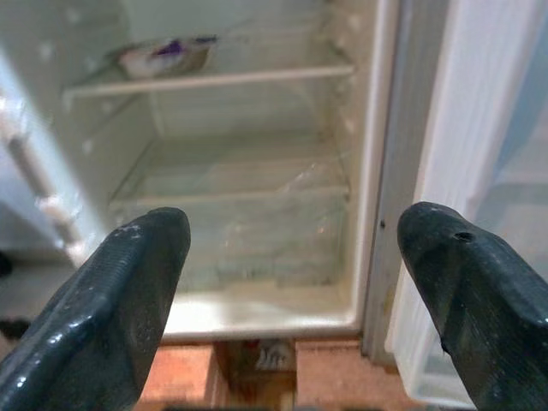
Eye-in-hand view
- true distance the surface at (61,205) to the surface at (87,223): 0.049 metres
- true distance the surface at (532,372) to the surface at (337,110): 0.565 metres
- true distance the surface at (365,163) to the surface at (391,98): 0.096 metres
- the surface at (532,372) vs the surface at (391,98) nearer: the surface at (532,372)
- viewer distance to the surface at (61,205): 0.455 metres
